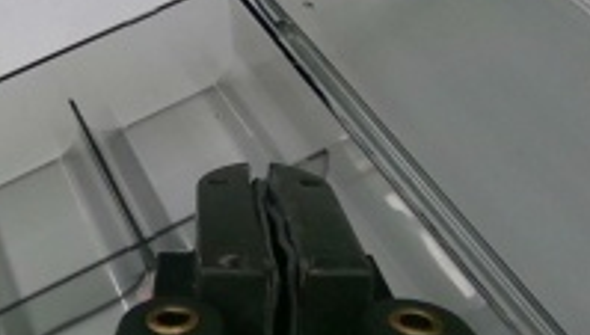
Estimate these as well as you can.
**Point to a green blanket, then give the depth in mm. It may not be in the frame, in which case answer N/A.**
N/A

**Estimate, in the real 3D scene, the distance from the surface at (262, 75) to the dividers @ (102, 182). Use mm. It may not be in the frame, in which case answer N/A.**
Approximately 65 millimeters

